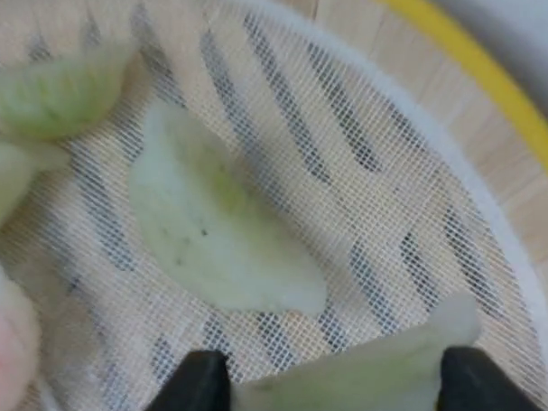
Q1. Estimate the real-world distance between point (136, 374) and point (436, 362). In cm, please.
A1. 11.2 cm.

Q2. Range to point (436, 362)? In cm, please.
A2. 11.0 cm.

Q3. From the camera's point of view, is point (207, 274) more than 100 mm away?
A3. Yep.

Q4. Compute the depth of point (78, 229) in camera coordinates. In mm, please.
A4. 209 mm.

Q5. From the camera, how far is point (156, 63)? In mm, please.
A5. 217 mm.

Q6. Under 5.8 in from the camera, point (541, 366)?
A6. Nope.

